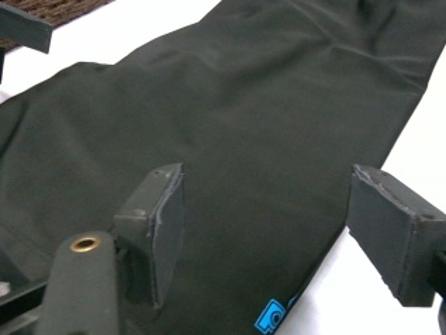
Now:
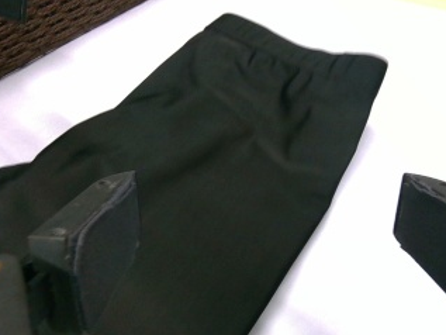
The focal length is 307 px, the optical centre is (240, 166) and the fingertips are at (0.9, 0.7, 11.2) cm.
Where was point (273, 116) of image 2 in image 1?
[353, 21]
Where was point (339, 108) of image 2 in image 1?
[427, 1]
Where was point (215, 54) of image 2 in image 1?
out of view
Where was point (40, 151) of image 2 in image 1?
[130, 52]
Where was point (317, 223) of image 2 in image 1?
[415, 104]
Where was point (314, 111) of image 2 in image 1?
[399, 9]
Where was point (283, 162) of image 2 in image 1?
[369, 58]
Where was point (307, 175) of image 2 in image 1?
[397, 66]
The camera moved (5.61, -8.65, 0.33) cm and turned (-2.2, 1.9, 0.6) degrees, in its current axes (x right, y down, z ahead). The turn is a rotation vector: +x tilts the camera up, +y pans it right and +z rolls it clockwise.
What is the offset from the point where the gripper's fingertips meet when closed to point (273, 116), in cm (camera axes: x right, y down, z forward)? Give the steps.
Same point in image 1: (353, 21)
Lens distortion: small
Corrected for the turn = (353, 21) rotated by (2.2, -1.9, -0.6) degrees = (342, 7)
Disparity in y = 7 - 116 = -109 px
Pixels from centre = 7 - 166 = -159 px
Depth = (focal length * move down - pixels from centre * move ahead) / disparity = (307 * (-8.65) - (-159) * 0.33) / (-109) = (-2655.55 - (-52.47)) / (-109) = -2603.08 / (-109) = 23.9 cm
Right of the camera = (x - centre x) * depth / focal length = (273 - 240) * 23.9 / 307 = 2.6 cm
Down from the camera = (y - centre y) * depth / focal length = (116 - 166) * 23.9 / 307 = -3.9 cm
From the fingertips = (right, down, depth) - fingertips = (2.6, -3.9, 23.9) - (0.9, 0.7, 11.2) = (1.7, -4.6, 12.7) cm
If I closed now, would that point be between the fingertips? no
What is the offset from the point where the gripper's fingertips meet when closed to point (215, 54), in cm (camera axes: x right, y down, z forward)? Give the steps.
Same point in image 1: out of view, so can't triangulate
Depth by eye ≈ 26.8 cm
Right of the camera = (x - centre x) * depth / focal length = (215 - 240) * 26.8 / 307 = -2.2 cm
Down from the camera = (y - centre y) * depth / focal length = (54 - 166) * 26.8 / 307 = -9.8 cm
From the fingertips = (right, down, depth) - fingertips = (-2.2, -9.8, 26.8) - (0.9, 0.7, 11.2) = (-3.1, -10.5, 15.6) cm
If I closed now, would that point be between the fingertips? no
